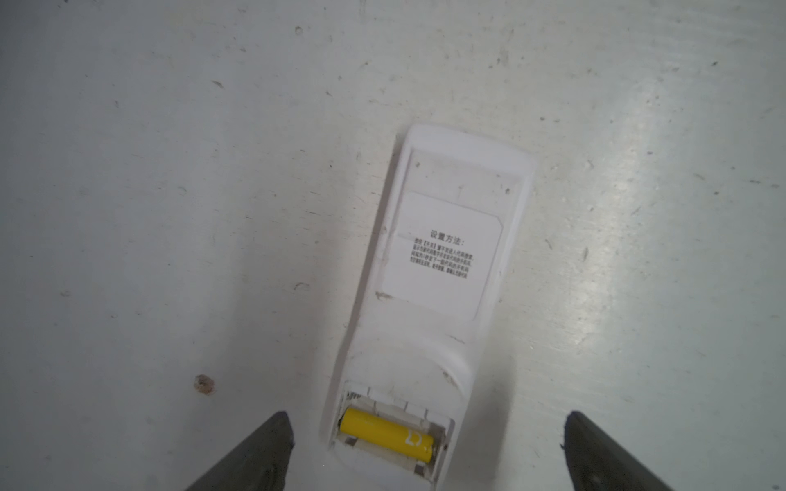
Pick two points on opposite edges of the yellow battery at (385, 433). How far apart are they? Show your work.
Physical size ≈ 4.1 cm
Opposite edges: (342, 418), (432, 450)
Size in the image = √((432 - 342)² + (450 - 418)²) = 96 px
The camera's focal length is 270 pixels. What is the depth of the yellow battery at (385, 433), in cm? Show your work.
Distance from the camera = focal length · physical size / size in the image = 270 · 4.1 / 96 = 11.5 cm
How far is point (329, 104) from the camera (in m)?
0.13
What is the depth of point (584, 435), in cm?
8.1
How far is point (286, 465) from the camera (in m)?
0.09
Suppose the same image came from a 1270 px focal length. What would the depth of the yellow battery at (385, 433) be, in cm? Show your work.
Distance from the camera = focal length · physical size / size in the image = 1270 · 4.1 / 96 = 54.2 cm
